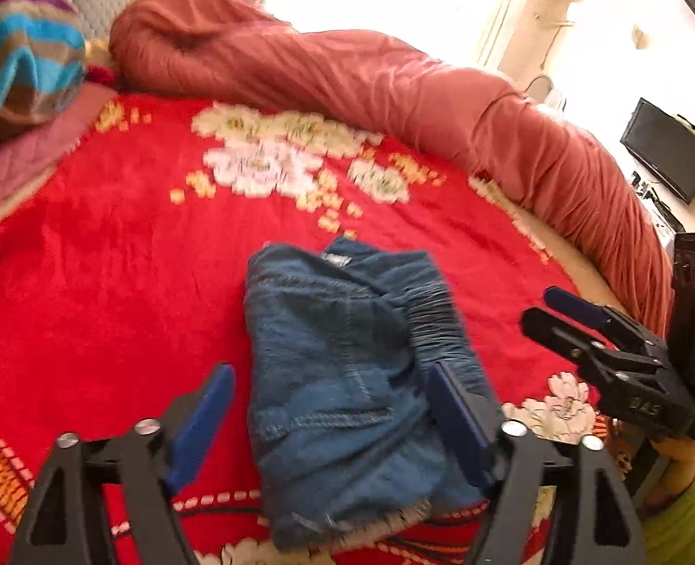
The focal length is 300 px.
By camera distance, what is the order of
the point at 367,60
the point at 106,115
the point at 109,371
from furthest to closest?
the point at 367,60 → the point at 106,115 → the point at 109,371

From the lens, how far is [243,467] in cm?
13.8

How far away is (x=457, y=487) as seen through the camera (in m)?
0.138

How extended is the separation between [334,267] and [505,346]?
0.664 ft

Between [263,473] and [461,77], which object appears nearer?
[263,473]

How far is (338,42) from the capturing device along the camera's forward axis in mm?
543

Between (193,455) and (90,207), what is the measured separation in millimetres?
283

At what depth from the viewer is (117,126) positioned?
34.2 centimetres

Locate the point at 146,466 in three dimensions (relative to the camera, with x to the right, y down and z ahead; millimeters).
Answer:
(-46, 43, 50)

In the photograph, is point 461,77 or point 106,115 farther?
point 461,77

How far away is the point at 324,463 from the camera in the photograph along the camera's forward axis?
114 millimetres

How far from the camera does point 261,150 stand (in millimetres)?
396

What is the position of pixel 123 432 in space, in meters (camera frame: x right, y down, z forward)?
(-0.125, 0.085, 0.122)

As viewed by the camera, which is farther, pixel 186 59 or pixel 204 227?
pixel 186 59

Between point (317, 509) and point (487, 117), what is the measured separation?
821 millimetres

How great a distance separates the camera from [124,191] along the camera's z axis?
0.252m

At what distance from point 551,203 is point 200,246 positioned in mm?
828

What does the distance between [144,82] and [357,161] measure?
49.9 centimetres

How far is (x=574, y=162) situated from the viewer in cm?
57.7

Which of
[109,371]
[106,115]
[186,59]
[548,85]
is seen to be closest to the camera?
[109,371]

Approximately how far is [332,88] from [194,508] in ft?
2.144

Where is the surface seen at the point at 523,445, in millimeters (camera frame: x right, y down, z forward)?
(49, 44, 65)

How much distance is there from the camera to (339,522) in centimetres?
9.4
